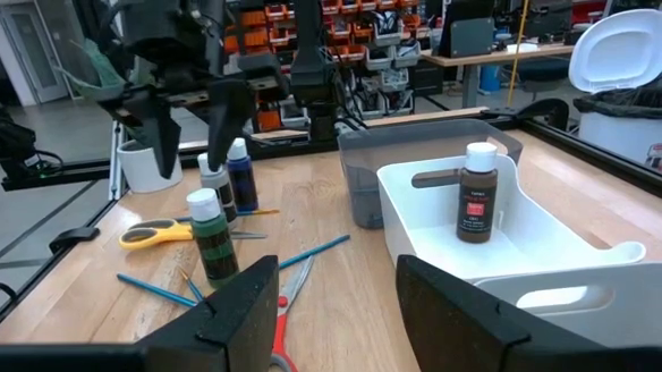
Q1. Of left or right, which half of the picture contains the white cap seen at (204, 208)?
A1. left

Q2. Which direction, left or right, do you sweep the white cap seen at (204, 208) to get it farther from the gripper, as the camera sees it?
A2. left

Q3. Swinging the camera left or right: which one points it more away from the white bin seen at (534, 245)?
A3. left

